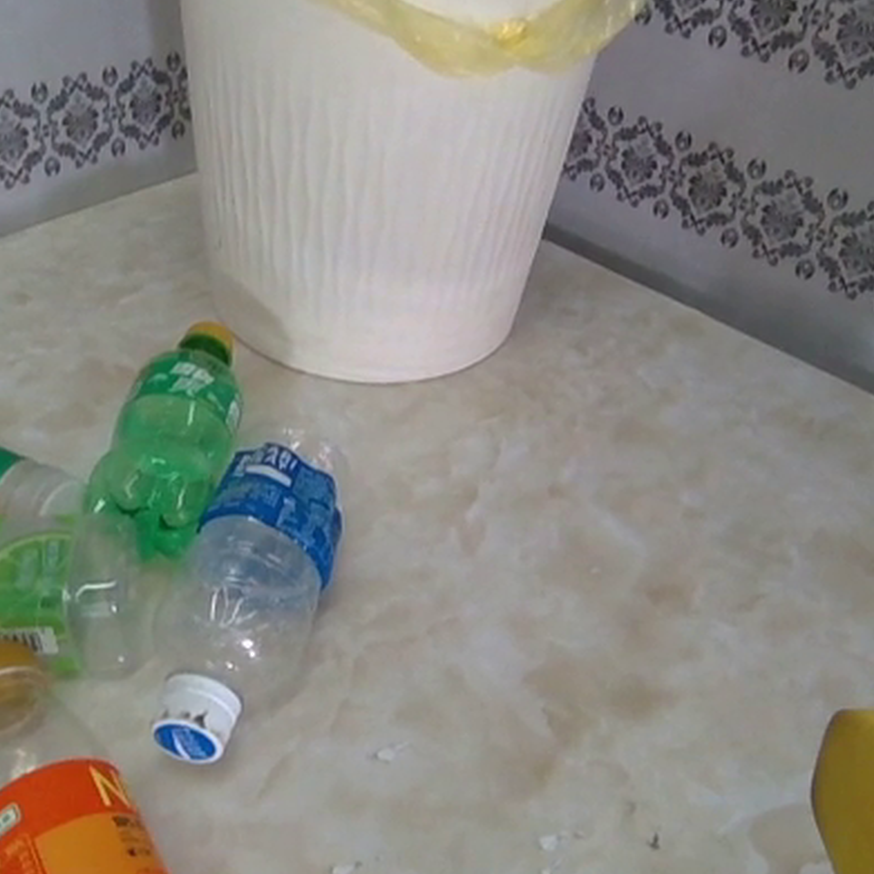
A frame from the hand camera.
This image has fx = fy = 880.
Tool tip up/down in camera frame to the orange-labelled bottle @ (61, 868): down
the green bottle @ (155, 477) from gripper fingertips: 13.0in
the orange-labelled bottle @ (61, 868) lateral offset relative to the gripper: left 3.8in
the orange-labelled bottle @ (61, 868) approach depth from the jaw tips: 4.3in
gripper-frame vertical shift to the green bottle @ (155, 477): down 5.0in
